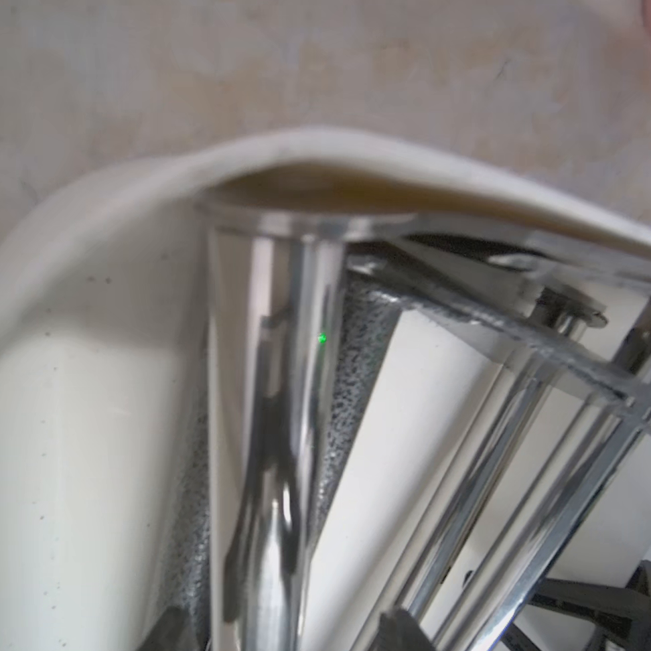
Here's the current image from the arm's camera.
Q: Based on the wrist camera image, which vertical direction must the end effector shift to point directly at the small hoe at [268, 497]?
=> Go up to aim at the small hoe at [268, 497].
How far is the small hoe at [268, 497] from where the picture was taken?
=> The camera is 75 millimeters from the small hoe at [268, 497].
